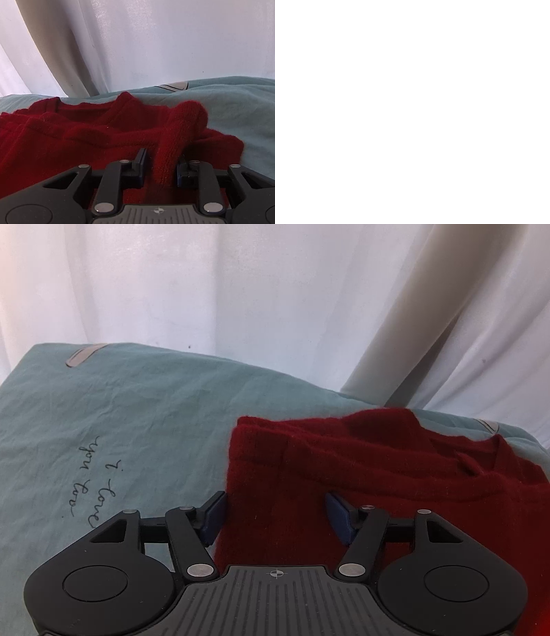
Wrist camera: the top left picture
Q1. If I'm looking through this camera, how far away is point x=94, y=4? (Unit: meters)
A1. Somewhere near 0.283 meters.

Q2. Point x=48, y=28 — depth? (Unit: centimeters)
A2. 32.5 centimeters.

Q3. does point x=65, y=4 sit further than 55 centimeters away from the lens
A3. Nope

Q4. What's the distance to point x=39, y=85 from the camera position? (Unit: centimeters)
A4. Somewhere near 48.8 centimeters.

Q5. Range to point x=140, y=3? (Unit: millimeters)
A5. 263 millimeters.

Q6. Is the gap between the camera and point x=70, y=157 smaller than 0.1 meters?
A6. Nope

